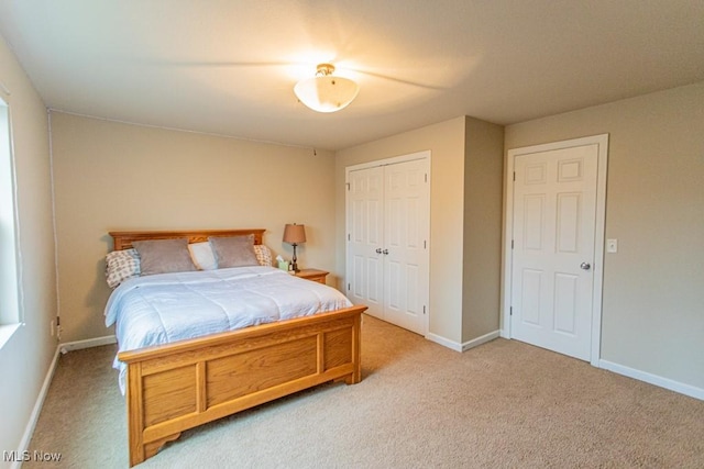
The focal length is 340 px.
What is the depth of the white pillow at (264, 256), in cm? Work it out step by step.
Endpoints: (261, 244), (267, 266)
True size ≈ 27.9 cm
Apparent size = sqrt((267 - 261)^2 + (266 - 244)^2) = 23 px
Distance = focal length * true size / apparent size = 340 * 27.9 / 23 = 412.4 cm
